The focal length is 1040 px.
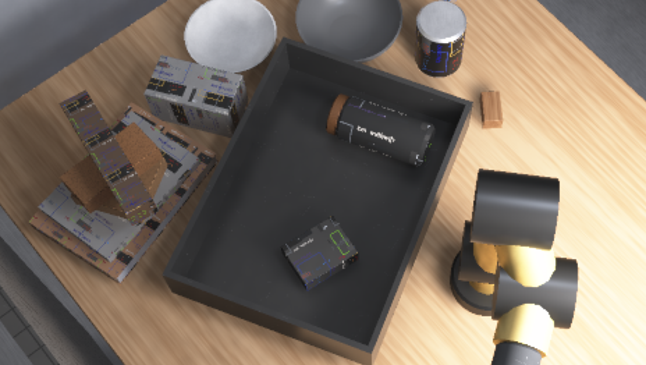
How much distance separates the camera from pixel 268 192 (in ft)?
5.03

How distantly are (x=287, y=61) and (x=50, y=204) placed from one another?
0.40 m

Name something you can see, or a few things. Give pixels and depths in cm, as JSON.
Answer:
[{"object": "bowl", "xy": [230, 34], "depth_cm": 164.8}, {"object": "box", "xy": [109, 158], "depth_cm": 140.9}]

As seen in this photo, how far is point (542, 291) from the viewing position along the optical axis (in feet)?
3.67

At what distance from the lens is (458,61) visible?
62.32 inches

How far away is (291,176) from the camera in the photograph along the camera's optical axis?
1.54m

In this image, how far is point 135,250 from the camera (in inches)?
58.45

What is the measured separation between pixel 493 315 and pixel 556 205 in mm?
157

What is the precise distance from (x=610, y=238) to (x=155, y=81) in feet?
2.29

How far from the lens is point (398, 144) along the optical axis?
149.3cm

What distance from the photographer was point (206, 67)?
5.055 feet

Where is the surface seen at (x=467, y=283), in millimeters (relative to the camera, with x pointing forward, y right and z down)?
(1428, 199, 140)

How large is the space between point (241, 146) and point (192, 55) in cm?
18.0

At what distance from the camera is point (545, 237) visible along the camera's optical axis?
3.517 ft

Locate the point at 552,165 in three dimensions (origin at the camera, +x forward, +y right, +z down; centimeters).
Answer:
(153.3, 34.2, -2.6)
